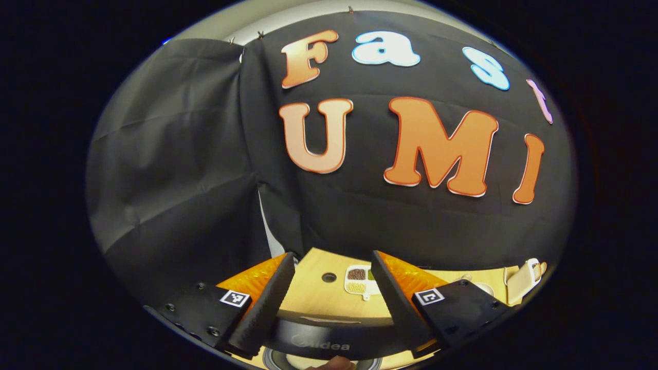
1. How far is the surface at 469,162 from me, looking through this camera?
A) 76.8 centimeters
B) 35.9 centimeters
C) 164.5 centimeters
B) 35.9 centimeters
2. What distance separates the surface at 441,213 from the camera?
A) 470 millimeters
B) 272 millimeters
A) 470 millimeters
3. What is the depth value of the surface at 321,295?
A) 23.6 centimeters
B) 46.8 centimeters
B) 46.8 centimeters
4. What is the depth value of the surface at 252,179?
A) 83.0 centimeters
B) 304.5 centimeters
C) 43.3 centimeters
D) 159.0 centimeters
A) 83.0 centimeters
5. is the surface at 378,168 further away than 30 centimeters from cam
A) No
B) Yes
B) Yes
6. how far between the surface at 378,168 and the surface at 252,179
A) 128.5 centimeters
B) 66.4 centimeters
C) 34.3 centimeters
B) 66.4 centimeters
